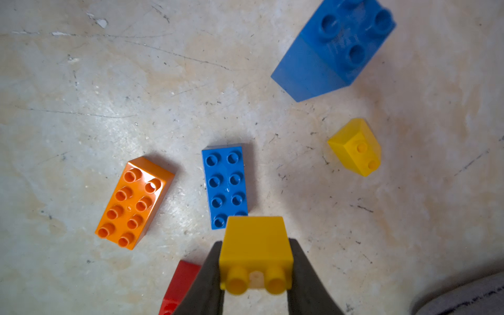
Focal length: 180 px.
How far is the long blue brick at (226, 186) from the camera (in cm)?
14.7
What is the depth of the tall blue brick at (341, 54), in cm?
8.1
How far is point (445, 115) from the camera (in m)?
0.171
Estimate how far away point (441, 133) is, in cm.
17.4
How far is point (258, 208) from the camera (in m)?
0.170
